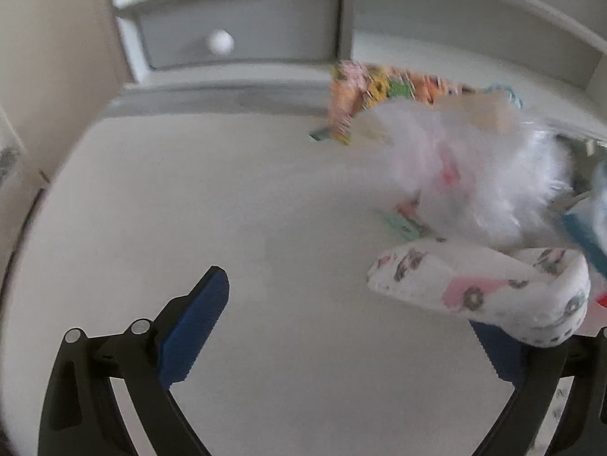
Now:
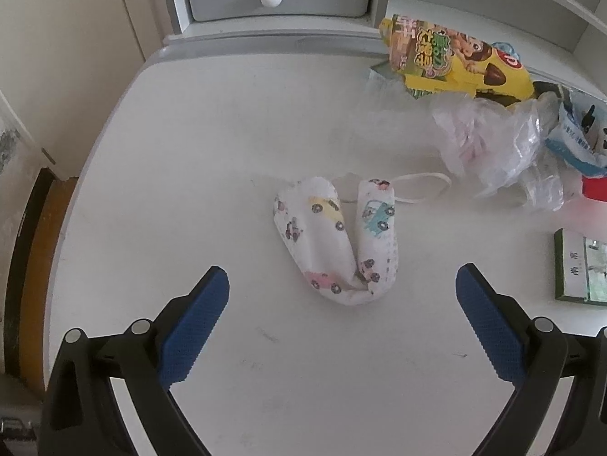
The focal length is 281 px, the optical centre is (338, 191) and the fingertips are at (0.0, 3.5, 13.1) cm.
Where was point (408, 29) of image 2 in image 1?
[356, 79]
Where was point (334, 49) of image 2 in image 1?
[283, 106]
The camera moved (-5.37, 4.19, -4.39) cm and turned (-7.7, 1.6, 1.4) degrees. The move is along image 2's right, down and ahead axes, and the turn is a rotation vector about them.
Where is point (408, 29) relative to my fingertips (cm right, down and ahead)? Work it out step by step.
Match in image 1: (356, 79)
Lens distortion: too large to triangulate
Estimated depth ≈ 20.6 cm
Right of the camera ≈ 6.1 cm
Down from the camera ≈ -13.9 cm
Offset = (right, down, depth) - fingertips = (6.1, -13.9, 20.6) - (0.0, 3.5, 13.1) = (6.1, -17.4, 7.5) cm
Would closing now pinch that exact spot? no
